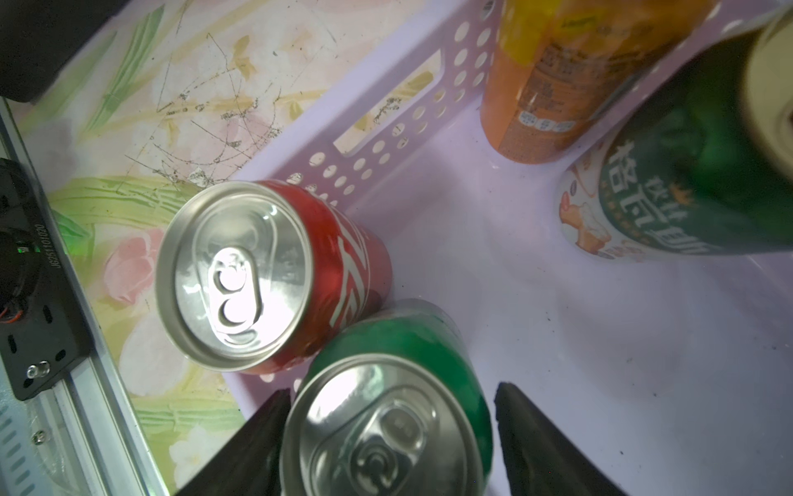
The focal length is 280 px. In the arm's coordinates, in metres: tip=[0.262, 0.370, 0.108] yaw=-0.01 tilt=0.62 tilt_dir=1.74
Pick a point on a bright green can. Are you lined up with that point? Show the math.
Bright green can: pixel (386, 430)
Going straight down, the gripper lands at: (394, 400)
Offset right in the image ≈ 0.001 m
Offset up in the image ≈ 0.001 m
Image right, in the arm's axes = (cos(yaw), sin(yaw)) = (cos(-0.01), sin(-0.01)) = (1.000, -0.010)
Image up, in the arm's axes = (-sin(yaw), cos(yaw)) = (0.010, 1.000)
Move = offset right · image right + offset up · image up = 0.001 · (1.000, -0.010) + 0.001 · (0.010, 1.000) = (0.001, 0.001) m
Target = tip + move = (0.262, 0.370) + (0.001, 0.001) = (0.263, 0.371) m
Length of the move = √(0.001² + 0.001²) = 0.001 m
Lined up (within 0.02 m)? 0.001 < 0.02, so yes
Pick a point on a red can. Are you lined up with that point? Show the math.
Red can: pixel (239, 275)
Going straight down, the gripper lands at: (394, 400)
Offset right in the image ≈ -0.046 m
Offset up in the image ≈ 0.040 m
Image right, in the arm's axes = (cos(yaw), sin(yaw)) = (cos(-0.01), sin(-0.01)) = (1.000, -0.010)
Image up, in the arm's axes = (-sin(yaw), cos(yaw)) = (0.010, 1.000)
Move = offset right · image right + offset up · image up = -0.046 · (1.000, -0.010) + 0.040 · (0.010, 1.000) = (-0.046, 0.040) m
Target = tip + move = (0.262, 0.370) + (-0.046, 0.040) = (0.216, 0.410) m
Length of the move = √((-0.046)² + 0.040²) = 0.061 m
Lined up (within 0.02 m)? 0.061 ≥ 0.02, so no
